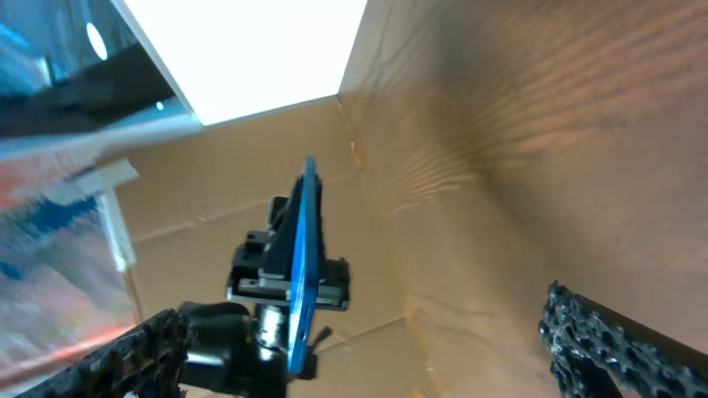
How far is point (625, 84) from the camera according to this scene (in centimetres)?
24.0

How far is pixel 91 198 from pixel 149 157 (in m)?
0.150

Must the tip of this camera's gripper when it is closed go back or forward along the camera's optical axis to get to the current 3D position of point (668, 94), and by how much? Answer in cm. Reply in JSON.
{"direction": "forward", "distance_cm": 12.3}

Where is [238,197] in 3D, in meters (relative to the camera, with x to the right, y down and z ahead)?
(-0.271, 0.000, 0.866)

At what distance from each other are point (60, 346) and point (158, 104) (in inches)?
22.27

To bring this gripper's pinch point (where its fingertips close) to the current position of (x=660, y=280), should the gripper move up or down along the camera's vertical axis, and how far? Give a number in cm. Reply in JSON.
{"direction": "down", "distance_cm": 2.5}

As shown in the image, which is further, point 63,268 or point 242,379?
point 63,268

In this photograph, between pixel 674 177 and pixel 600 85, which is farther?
pixel 600 85

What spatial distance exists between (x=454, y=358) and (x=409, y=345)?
210mm

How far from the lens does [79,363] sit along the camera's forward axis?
0.068m

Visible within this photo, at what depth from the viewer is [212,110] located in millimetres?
849

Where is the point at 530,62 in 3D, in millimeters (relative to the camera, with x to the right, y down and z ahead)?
(157, -117, 311)

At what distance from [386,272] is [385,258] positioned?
0.036 metres

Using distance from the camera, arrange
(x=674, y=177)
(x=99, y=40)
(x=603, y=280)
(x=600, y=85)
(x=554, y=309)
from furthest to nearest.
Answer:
1. (x=99, y=40)
2. (x=603, y=280)
3. (x=600, y=85)
4. (x=674, y=177)
5. (x=554, y=309)

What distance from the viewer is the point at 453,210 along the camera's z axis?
1.733 feet

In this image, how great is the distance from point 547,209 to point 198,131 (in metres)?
0.782

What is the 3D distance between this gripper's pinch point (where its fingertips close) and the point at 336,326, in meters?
0.827

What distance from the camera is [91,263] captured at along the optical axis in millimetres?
773

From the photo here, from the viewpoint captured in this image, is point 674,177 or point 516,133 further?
point 516,133

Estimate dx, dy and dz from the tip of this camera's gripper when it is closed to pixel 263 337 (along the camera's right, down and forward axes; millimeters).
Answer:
(-73, 84, 207)

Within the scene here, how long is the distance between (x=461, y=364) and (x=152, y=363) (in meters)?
0.695

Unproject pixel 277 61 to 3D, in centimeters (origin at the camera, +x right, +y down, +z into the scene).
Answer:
(-14.7, -27.3, 71.8)

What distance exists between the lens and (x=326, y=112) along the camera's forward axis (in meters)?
0.949

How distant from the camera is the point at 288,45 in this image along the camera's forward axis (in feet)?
2.217

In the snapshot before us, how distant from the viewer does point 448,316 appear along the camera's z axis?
0.663 metres

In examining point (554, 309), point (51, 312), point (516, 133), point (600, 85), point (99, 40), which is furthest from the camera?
point (51, 312)

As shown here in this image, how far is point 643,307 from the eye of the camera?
27.7 centimetres
